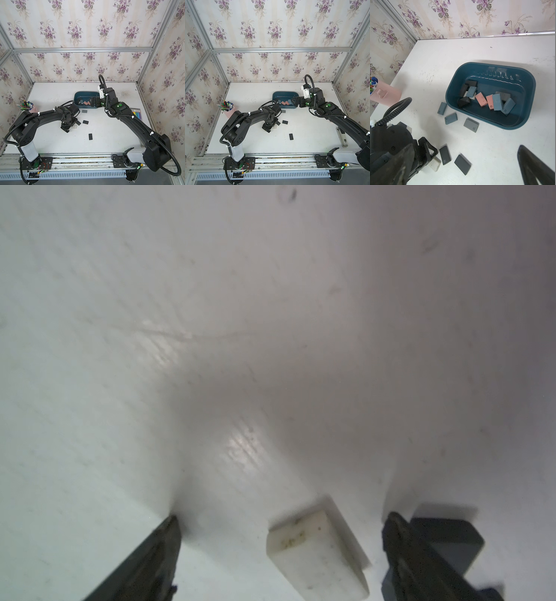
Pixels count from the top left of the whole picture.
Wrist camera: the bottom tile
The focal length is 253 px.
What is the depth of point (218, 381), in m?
0.07
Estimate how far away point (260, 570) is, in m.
0.11
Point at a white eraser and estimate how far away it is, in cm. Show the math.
Pixel: (316, 559)
Edge pixels: (289, 582), (345, 547)
Size in the image = sqrt((345 - 289)**2 + (582 - 547)**2) = 66 px
Actual size ~ 2.5 cm
Depth = focal length * actual size / size in the image = 253 * 2.5 / 66 = 9.6 cm
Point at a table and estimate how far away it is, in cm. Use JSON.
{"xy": [120, 317], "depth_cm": 6.2}
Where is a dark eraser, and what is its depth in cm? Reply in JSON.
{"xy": [450, 539], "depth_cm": 9.3}
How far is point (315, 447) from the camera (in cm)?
8.2
